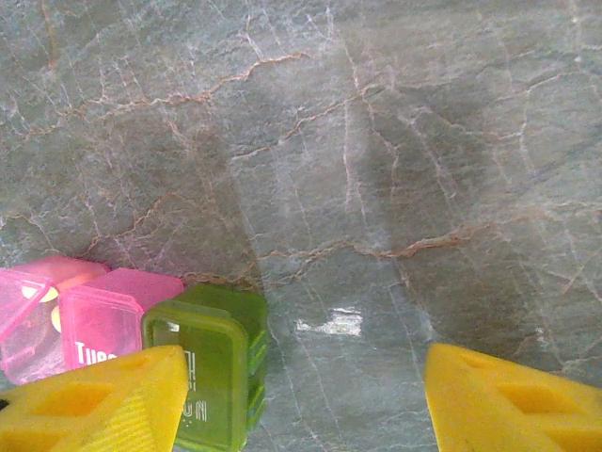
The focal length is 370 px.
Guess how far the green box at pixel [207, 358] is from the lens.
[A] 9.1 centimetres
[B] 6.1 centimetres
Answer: A
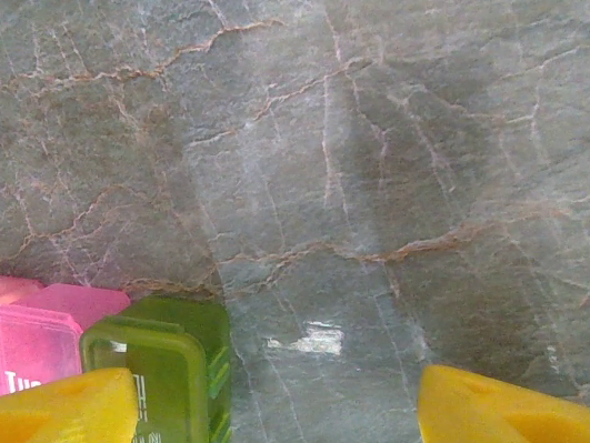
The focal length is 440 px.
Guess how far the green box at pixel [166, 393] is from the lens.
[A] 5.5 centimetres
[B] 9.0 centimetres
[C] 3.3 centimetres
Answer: B
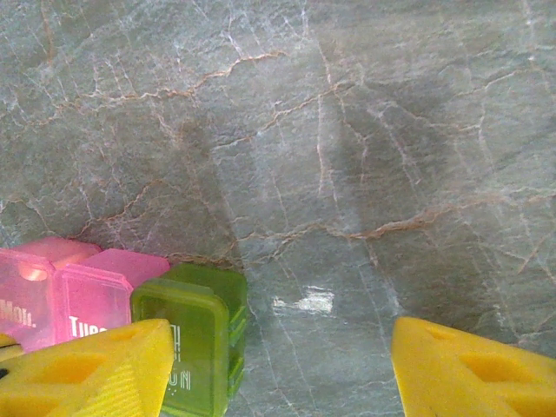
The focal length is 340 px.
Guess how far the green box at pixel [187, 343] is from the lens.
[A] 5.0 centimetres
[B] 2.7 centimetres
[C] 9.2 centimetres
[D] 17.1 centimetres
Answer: C
